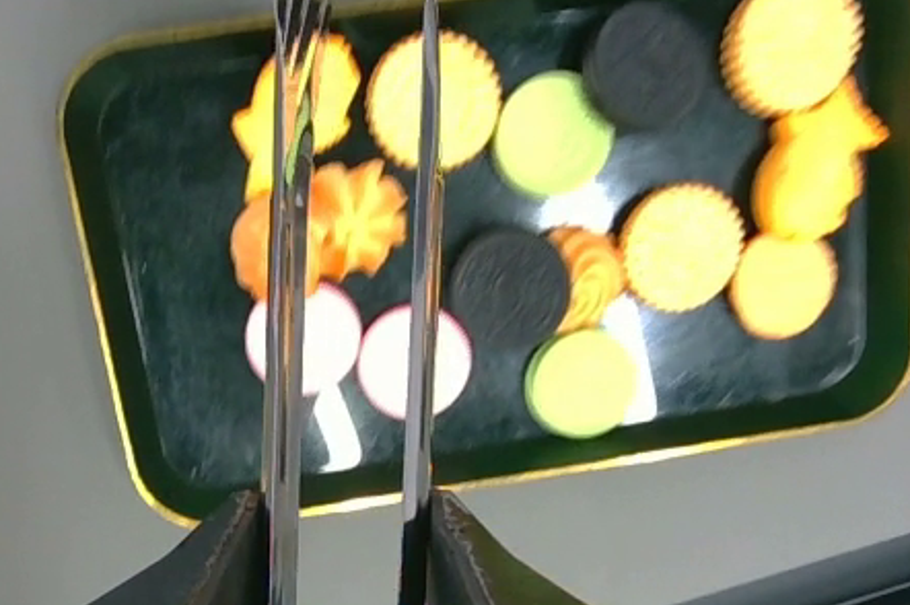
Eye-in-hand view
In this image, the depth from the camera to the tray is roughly 0.304 m.
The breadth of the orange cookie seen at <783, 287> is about 0.041 m.
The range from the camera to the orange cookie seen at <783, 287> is 0.316 m.
